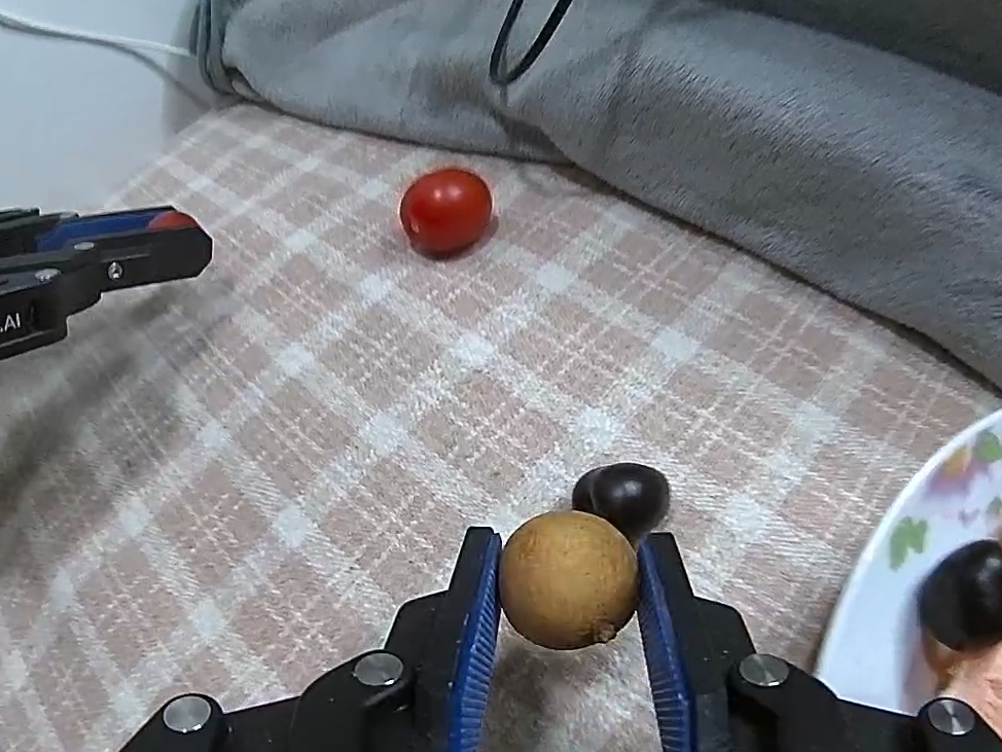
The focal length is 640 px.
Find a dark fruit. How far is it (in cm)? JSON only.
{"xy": [628, 494], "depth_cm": 15.0}
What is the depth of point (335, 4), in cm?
26.5
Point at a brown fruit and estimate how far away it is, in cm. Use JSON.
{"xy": [565, 568], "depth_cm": 10.6}
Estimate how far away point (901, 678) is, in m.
0.116
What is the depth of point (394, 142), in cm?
27.2
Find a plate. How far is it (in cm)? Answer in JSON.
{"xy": [873, 651], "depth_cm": 11.5}
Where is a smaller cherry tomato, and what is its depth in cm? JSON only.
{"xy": [444, 211], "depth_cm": 21.2}
